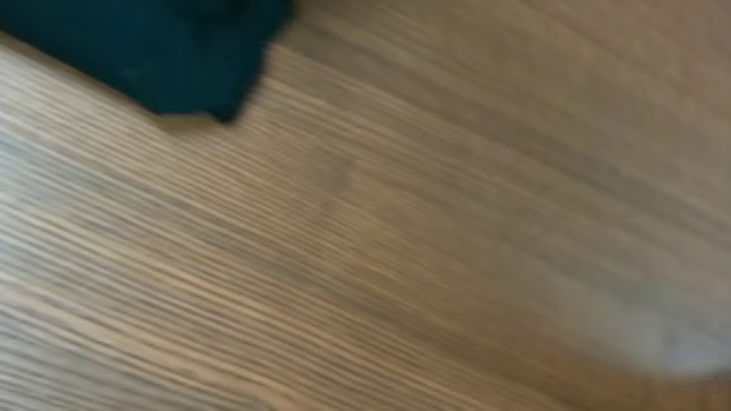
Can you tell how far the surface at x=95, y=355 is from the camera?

21.8 cm

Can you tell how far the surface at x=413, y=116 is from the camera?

27.7 cm

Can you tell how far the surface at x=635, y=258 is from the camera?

30.6 cm

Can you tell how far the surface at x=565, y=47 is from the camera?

31.2 cm

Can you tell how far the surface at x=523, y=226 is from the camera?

28.7 cm

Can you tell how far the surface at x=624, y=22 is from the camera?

32.9 cm

